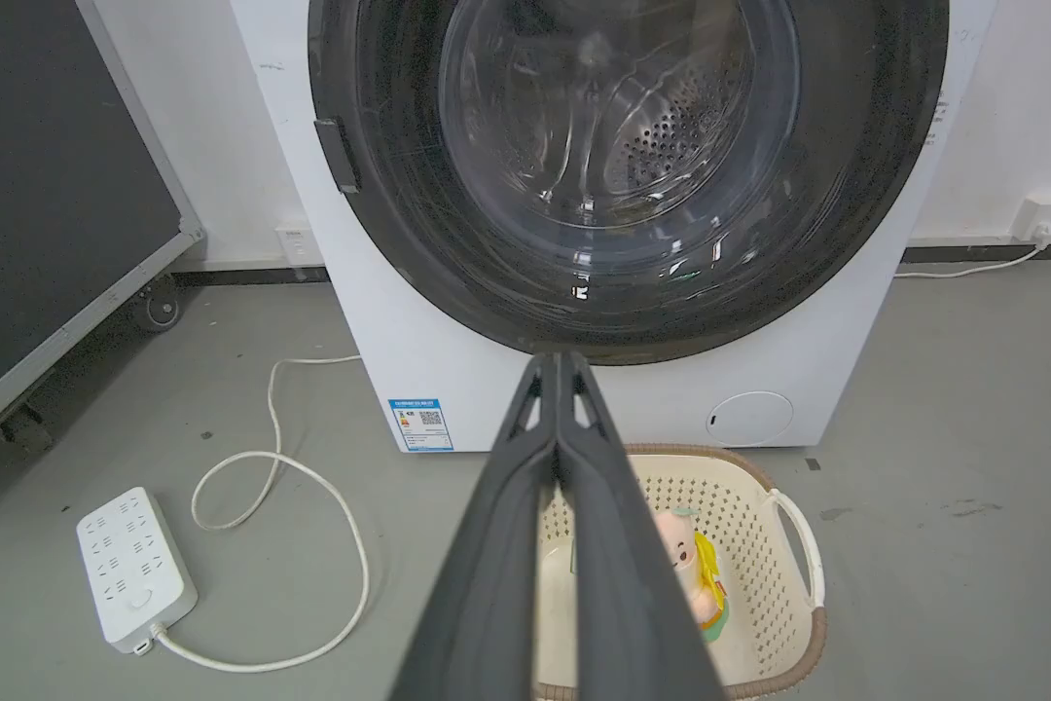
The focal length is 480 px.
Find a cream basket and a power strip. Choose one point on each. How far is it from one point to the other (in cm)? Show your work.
Cream basket: at (706, 480), depth: about 54.1 cm
Power strip: at (143, 590), depth: about 55.8 cm
Difference across the image: about 69.4 cm
Depth difference = 55.8 - 54.1 = 1.7 cm
Distance = sqrt(difference across the image^2 + depth difference^2) = sqrt(69.4^2 + 1.7^2) = 69.4 cm
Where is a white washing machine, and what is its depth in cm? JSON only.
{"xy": [610, 178], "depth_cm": 48.0}
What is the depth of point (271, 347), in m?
0.979
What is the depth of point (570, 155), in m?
0.466
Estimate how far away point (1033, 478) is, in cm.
64.4
